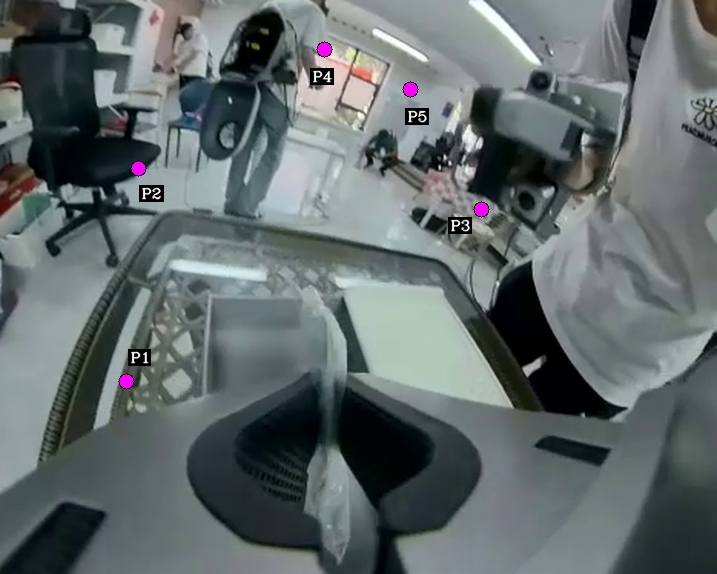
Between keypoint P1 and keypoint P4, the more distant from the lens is keypoint P4.
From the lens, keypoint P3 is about 2.94 metres away.
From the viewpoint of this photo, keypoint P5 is 3.79 metres away.
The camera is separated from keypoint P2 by 0.65 metres.
